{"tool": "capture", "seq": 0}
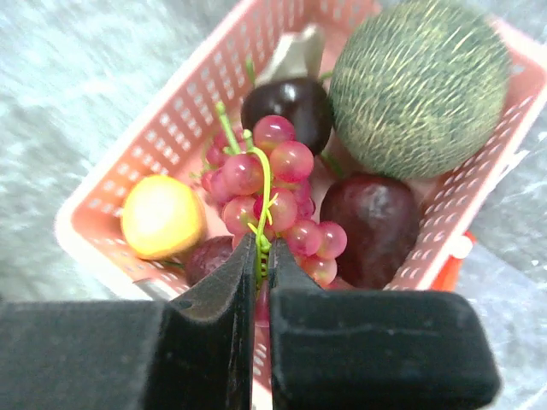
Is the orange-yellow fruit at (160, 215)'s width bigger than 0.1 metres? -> no
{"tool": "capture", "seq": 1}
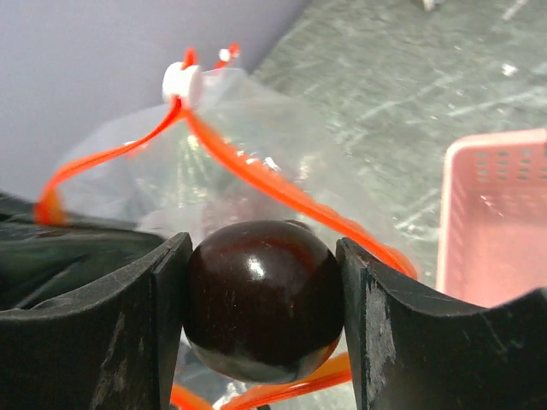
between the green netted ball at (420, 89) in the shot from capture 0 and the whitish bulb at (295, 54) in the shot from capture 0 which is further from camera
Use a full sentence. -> Comparing how far the green netted ball at (420, 89) in the shot from capture 0 and the whitish bulb at (295, 54) in the shot from capture 0 are from the camera, the farther is the whitish bulb.
